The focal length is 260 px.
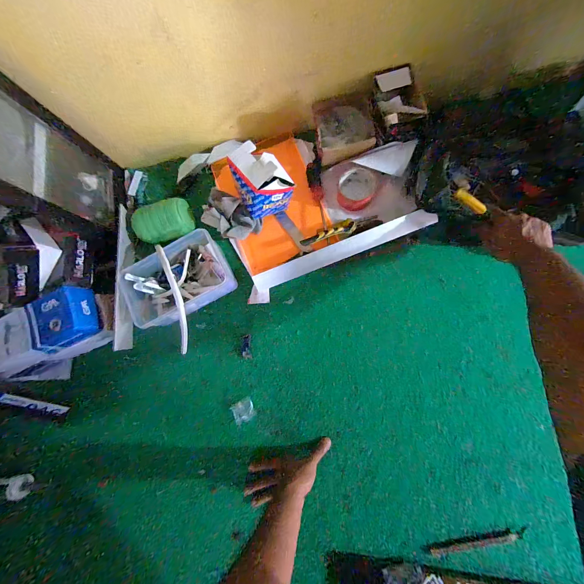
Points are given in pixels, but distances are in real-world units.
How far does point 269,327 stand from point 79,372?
1.710ft

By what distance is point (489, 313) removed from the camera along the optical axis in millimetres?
556

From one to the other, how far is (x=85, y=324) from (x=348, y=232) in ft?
2.077

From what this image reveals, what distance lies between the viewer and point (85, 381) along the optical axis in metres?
0.693

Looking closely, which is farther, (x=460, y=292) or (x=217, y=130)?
(x=217, y=130)

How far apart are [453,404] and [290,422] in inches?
13.83

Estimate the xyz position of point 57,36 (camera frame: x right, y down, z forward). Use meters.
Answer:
(-0.469, -0.511, 0.516)

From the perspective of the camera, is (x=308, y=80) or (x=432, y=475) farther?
(x=308, y=80)

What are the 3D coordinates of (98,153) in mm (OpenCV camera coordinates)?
(-492, -353, 656)

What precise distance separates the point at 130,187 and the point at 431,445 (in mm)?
960

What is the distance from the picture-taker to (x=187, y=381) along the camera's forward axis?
0.627 metres

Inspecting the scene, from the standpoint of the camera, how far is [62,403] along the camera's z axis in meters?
0.654

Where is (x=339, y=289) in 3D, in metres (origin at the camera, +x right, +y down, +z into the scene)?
(0.112, -0.006, 0.606)

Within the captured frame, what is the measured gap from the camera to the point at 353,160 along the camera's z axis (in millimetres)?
613

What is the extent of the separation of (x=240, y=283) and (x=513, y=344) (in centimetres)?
61.9

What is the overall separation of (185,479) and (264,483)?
183 mm

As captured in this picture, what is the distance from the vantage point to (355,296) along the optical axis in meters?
0.605

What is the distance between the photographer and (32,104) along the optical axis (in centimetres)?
51.9

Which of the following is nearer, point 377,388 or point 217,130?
point 377,388

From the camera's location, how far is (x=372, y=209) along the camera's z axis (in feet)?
2.046

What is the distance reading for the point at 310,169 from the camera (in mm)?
645
